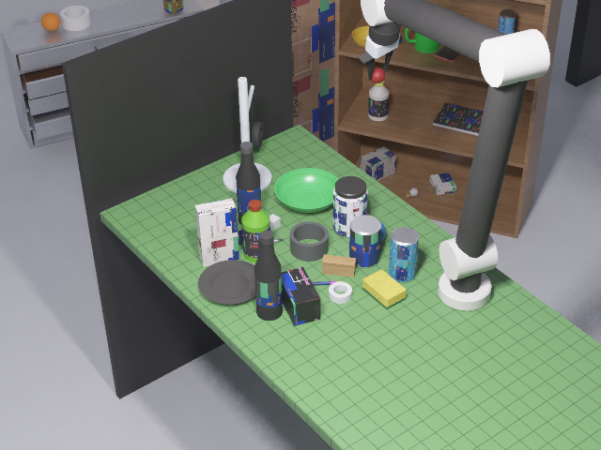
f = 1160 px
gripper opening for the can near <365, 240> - 0.07 meters.
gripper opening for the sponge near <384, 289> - 0.07 meters.
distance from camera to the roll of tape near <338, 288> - 2.71 meters.
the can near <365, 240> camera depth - 2.72 meters.
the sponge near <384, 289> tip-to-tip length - 0.10 meters.
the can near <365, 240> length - 0.13 meters.
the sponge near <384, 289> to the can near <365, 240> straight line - 0.13 meters.
